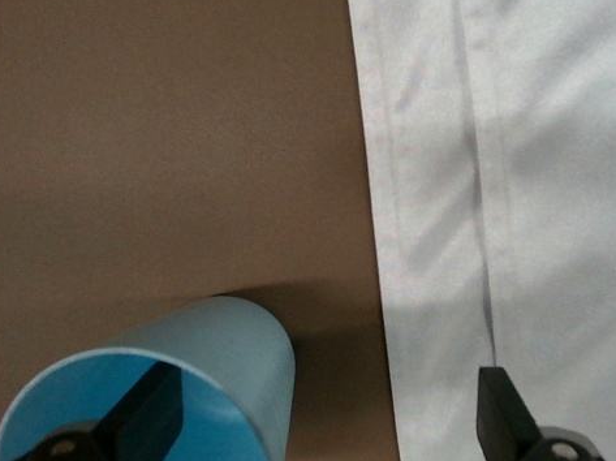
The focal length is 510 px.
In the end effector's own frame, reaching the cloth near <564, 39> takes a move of 88 millimetres to the right, 120 millimetres up and 39 millimetres forward.
